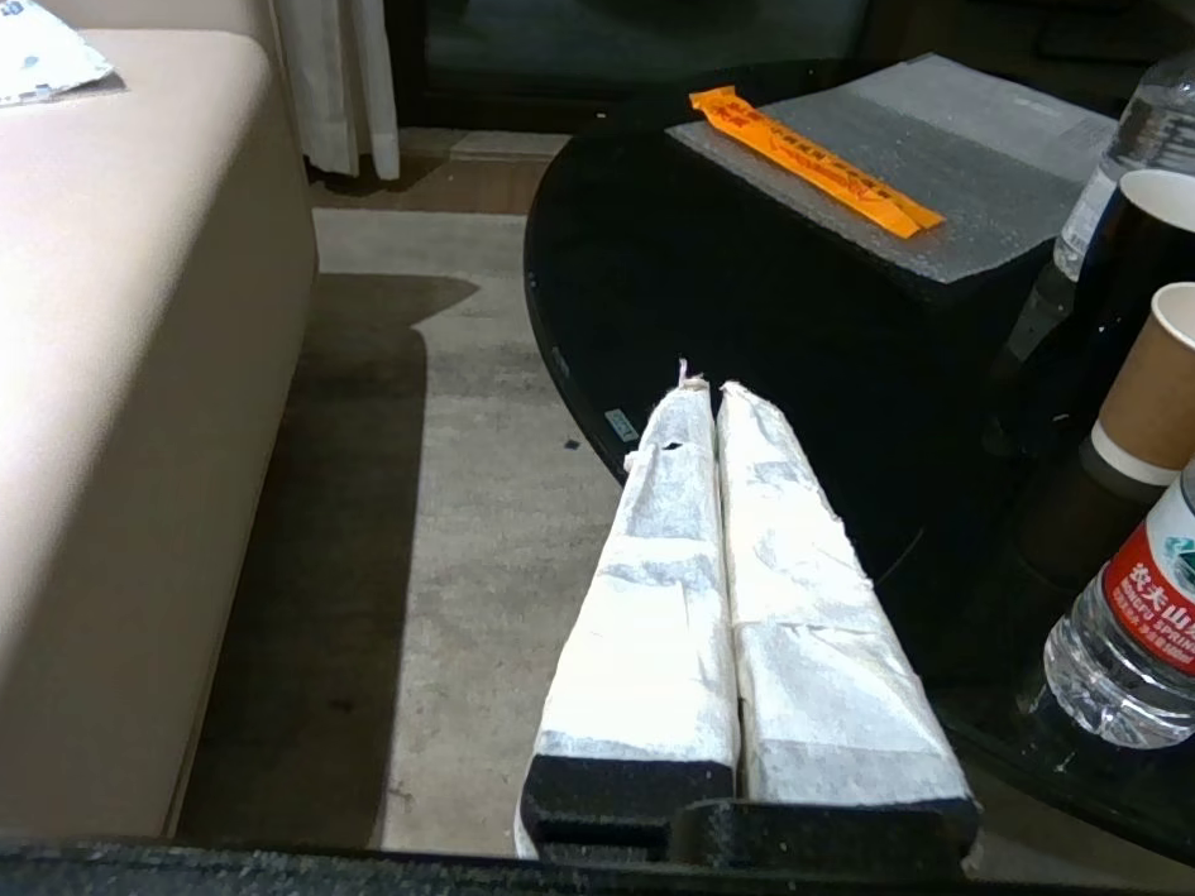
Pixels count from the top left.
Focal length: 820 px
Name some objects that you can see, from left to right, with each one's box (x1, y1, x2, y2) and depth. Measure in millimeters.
- bubble wrap sheet: [669, 56, 1115, 284], 773 mm
- orange packet: [690, 86, 943, 238], 654 mm

